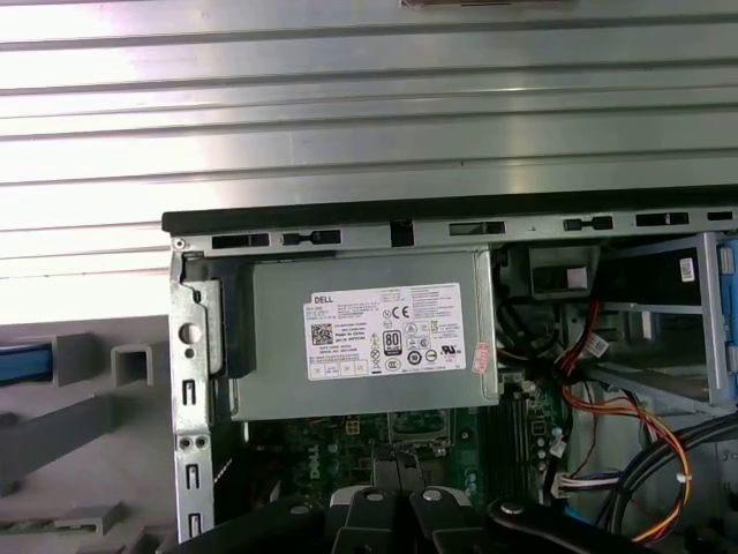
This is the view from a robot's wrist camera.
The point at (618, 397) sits 0.322 metres from the camera.
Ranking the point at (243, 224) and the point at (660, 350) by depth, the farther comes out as the point at (660, 350).
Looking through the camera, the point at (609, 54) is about 0.391 metres away.
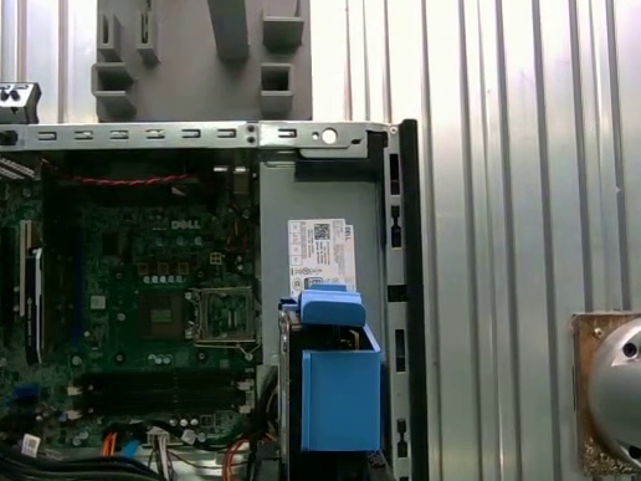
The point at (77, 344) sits 0.429 metres from the camera.
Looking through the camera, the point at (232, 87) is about 0.477 metres away.
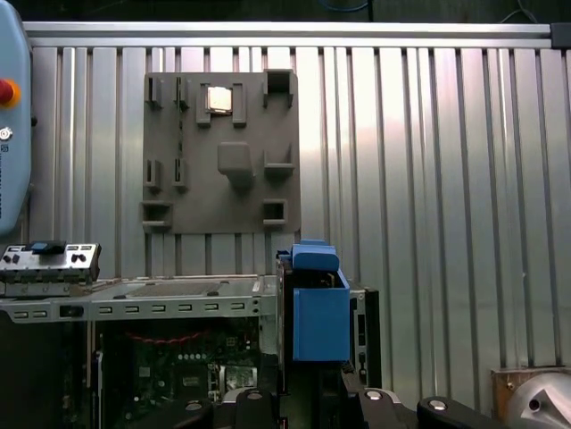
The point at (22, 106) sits 0.426 metres from the camera.
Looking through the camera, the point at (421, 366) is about 0.469 metres away.
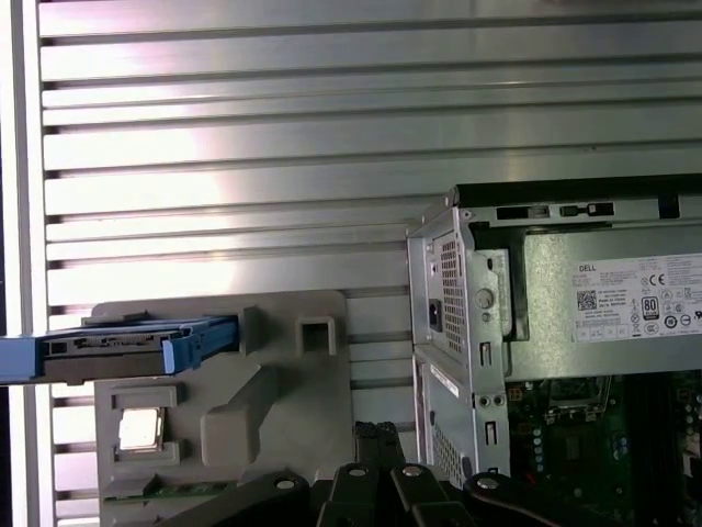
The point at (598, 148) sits 0.390 metres from the camera.
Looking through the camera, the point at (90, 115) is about 0.380 metres away.
